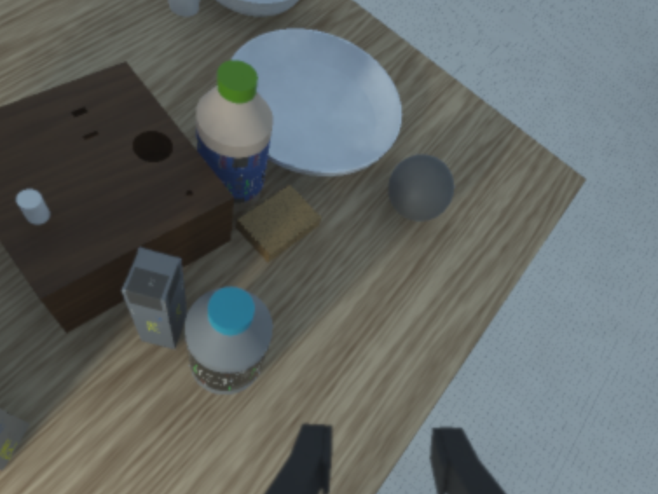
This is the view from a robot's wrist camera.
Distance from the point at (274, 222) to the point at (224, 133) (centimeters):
10
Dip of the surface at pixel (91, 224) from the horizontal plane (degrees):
0
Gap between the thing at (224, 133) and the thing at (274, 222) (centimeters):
1
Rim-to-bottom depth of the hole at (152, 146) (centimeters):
3
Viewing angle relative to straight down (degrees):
30
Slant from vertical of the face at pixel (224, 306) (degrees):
90
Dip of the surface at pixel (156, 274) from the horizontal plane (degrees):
0
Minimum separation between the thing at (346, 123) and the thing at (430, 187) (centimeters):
2
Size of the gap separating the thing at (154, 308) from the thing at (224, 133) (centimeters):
11
